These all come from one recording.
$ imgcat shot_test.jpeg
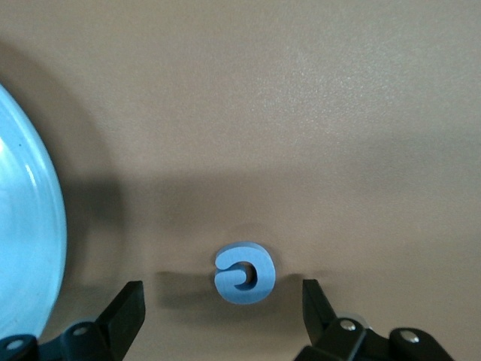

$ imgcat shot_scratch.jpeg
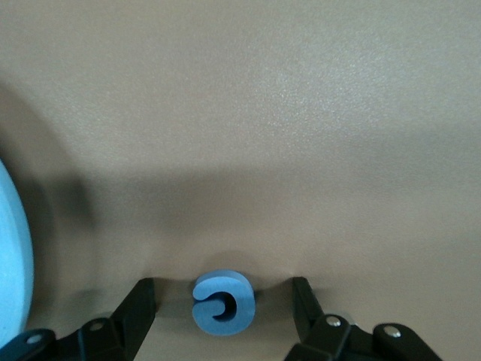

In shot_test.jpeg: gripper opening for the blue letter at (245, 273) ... 1.2 in
